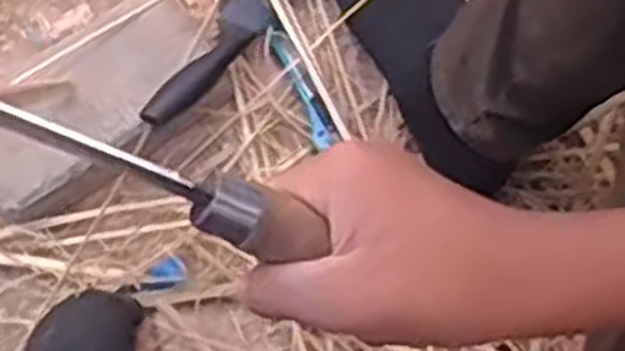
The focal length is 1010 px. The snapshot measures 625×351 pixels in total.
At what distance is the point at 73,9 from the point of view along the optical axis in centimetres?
87.8

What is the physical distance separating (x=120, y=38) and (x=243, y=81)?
110mm

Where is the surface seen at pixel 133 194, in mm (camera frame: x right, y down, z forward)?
(-145, 15, 820)

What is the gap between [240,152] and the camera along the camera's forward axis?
0.82 meters

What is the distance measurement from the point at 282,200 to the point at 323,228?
0.02 m

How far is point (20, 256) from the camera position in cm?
80.6

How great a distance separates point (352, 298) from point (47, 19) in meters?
0.59

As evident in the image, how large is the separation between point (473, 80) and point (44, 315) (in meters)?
0.39

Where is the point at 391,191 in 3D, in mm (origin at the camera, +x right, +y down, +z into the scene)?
(29, 6, 374)

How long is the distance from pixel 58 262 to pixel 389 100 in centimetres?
29.9

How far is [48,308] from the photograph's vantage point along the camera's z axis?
81.3 cm

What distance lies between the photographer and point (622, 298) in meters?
0.36

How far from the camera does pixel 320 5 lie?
0.87 m

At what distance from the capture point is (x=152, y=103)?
2.515ft

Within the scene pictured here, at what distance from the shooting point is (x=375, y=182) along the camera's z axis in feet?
1.23

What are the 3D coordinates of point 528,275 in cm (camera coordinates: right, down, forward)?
(7.6, 3.5, 36.0)

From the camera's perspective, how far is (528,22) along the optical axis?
0.62 metres
